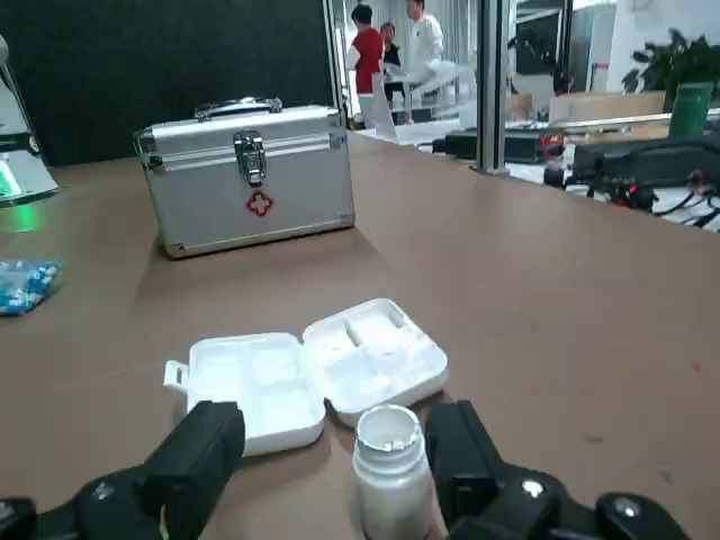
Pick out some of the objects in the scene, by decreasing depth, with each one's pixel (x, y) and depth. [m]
1. green potted plant: [672, 64], 2.979 m
2. cardboard box: [519, 107], 1.642 m
3. cardboard box: [590, 106], 1.199 m
4. green cup: [692, 104], 0.784 m
5. silver first aid case: [215, 183], 0.524 m
6. blue plastic packet: [24, 284], 0.453 m
7. white pill box: [358, 359], 0.285 m
8. white plastic bottle: [390, 466], 0.169 m

